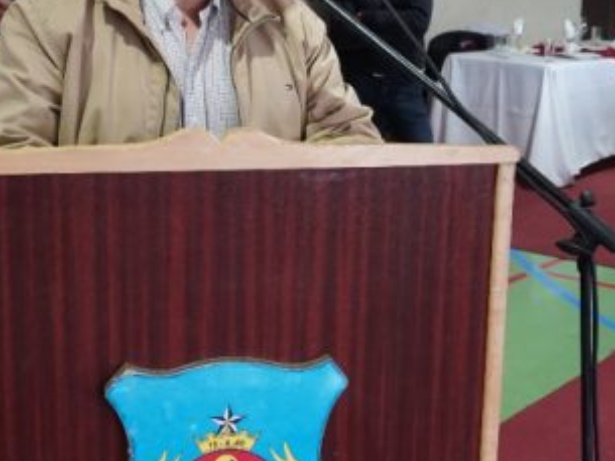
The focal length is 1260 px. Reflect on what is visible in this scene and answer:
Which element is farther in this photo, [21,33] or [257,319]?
[21,33]

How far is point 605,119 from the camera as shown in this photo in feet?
26.6

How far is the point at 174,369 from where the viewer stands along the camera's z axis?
4.56ft

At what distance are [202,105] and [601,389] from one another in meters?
2.77

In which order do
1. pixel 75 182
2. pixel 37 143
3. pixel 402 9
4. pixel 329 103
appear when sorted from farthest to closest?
pixel 402 9 → pixel 329 103 → pixel 37 143 → pixel 75 182

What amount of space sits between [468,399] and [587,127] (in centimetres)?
665

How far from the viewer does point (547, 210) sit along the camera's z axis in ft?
23.3

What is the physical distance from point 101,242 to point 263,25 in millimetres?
677

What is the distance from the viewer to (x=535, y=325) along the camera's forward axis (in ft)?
16.6

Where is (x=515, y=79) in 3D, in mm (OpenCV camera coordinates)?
(1260, -920, 7581)

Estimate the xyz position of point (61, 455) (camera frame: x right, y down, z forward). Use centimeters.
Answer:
(-26, 24, 139)

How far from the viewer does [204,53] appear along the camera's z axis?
1.94m

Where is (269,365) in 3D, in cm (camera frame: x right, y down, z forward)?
(-4, 15, 142)

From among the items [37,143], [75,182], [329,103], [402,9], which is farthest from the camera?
[402,9]

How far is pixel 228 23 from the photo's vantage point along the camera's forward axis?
77.0 inches

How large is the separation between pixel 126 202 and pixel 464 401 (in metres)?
0.48

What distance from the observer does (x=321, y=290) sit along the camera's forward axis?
4.68ft

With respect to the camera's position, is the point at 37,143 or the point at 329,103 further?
the point at 329,103

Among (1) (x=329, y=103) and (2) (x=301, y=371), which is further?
(1) (x=329, y=103)

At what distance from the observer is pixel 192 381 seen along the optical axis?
1.40 m

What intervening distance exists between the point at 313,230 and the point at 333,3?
0.49 meters

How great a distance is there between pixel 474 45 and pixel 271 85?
667cm

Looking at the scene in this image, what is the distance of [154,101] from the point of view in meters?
1.85
